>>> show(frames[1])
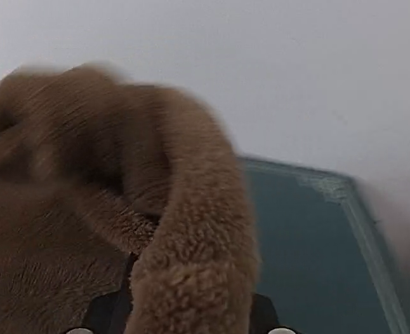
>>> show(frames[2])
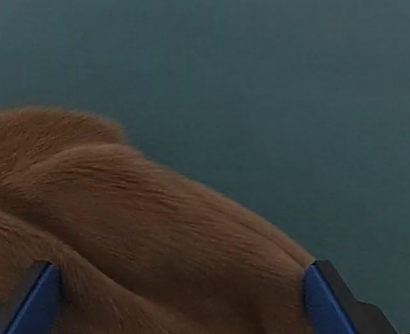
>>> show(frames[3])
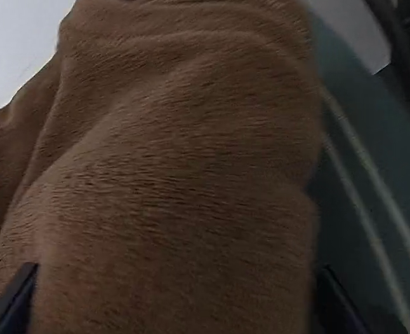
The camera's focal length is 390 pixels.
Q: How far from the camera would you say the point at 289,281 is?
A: 84 millimeters.
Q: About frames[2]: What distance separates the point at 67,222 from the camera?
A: 117 millimeters.
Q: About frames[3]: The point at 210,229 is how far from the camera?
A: 83 millimeters.
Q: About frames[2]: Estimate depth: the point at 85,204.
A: 118 millimeters.
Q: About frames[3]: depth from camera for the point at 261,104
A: 96 millimeters.
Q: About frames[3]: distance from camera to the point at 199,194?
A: 85 millimeters.
